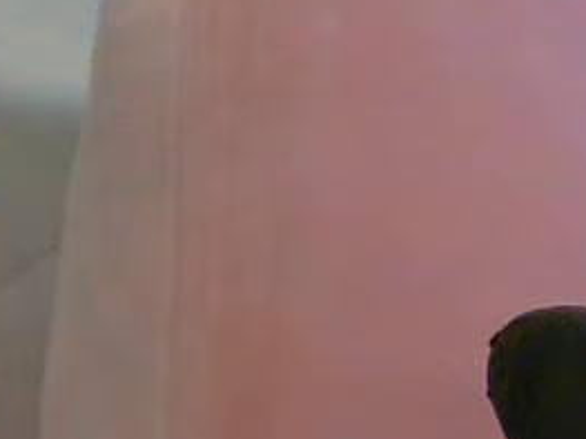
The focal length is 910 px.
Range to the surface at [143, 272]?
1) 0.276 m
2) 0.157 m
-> 2)
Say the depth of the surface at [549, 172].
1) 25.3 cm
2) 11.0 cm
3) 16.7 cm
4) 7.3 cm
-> 3)
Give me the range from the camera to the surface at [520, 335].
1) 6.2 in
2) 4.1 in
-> 2)
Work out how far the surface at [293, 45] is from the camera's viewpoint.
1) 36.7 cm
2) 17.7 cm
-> 2)
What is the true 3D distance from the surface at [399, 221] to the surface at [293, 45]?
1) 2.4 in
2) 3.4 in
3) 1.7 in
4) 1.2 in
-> 3)
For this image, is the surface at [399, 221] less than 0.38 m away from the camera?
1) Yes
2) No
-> 1)
